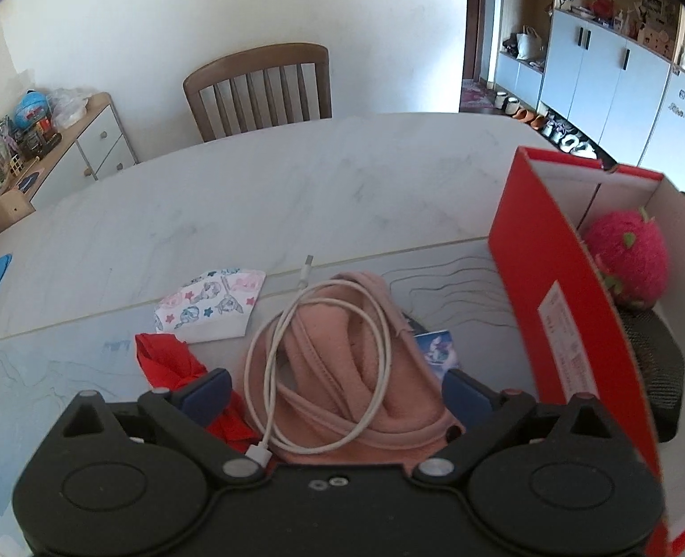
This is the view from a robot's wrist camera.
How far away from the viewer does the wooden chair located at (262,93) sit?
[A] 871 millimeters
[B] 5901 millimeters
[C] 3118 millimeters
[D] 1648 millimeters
[A]
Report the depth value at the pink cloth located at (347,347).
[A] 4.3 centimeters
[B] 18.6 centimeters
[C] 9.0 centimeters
[B]
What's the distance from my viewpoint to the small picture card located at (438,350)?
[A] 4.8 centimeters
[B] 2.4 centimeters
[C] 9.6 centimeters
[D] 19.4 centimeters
[D]
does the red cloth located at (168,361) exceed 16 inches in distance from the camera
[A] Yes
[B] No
[B]
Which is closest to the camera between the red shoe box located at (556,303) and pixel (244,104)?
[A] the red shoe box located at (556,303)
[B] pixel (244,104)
[A]
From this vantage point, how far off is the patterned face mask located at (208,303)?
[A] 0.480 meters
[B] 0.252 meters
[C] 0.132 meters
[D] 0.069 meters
[B]
